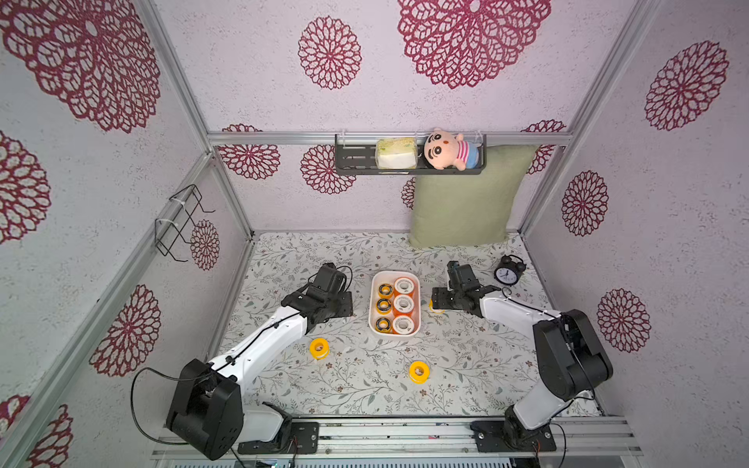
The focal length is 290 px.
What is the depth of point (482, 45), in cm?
77.8
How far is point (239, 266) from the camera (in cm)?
118.5
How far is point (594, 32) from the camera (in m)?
0.760
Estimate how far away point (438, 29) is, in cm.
75.2
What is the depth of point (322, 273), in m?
0.658
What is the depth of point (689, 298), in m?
0.627
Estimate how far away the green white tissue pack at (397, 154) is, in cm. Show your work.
Actual span ~ 10.4 cm
Edge pixels: (397, 137), (397, 170)
Span in pixels = 170 - 137 = 33 px
Distance from the camera = focal length * actual span / span in pixels = 290 * 10.4 / 33 = 91.4 cm
